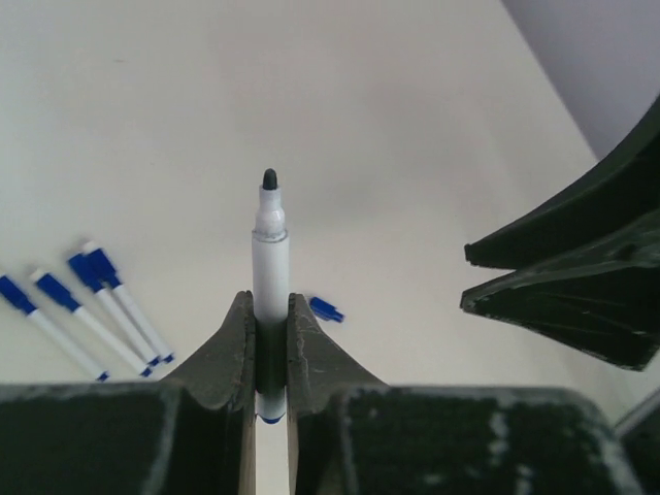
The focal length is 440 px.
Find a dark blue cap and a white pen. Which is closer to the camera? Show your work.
Dark blue cap: pixel (50, 286), depth ≈ 32.4 cm
White pen: pixel (268, 234), depth ≈ 10.1 cm
Depths: 10.1 < 32.4
Closer: white pen
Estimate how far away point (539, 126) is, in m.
0.650
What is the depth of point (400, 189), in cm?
50.1
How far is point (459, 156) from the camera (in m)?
0.559
